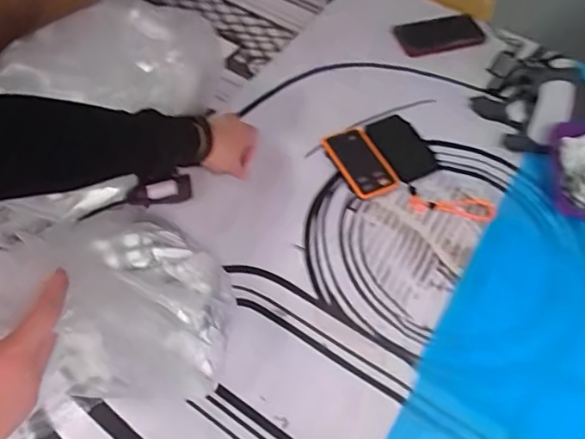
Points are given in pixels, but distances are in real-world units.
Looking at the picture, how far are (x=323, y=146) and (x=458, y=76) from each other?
1.080 feet

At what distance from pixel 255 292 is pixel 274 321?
45 millimetres

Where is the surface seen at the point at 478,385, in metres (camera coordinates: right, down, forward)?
(0.218, 0.194, 0.615)

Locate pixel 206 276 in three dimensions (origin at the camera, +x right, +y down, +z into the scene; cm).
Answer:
(-8.9, 5.9, 54.6)

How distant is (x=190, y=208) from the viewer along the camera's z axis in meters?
0.722

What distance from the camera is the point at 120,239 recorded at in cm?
54.6

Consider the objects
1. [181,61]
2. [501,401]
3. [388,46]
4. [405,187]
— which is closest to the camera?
[501,401]

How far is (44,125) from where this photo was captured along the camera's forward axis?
0.608m

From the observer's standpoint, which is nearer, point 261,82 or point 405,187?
point 405,187

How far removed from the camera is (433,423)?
23.12 inches

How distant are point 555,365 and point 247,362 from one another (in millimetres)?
368

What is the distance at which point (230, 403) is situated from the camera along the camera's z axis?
582 mm

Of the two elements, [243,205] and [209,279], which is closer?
[209,279]

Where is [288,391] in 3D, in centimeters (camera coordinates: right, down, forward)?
(-0.4, 19.4, 59.4)

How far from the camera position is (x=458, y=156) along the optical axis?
84.8 centimetres

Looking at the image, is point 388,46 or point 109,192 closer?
point 109,192

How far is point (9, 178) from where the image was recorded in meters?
0.643

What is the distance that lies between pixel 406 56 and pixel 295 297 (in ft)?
1.962

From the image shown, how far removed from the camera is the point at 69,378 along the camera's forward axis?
0.544m

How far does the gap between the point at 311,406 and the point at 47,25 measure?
24.60 inches

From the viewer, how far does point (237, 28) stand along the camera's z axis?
1003 mm

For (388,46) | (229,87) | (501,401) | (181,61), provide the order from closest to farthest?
(501,401)
(181,61)
(229,87)
(388,46)

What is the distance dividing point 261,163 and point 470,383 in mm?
400
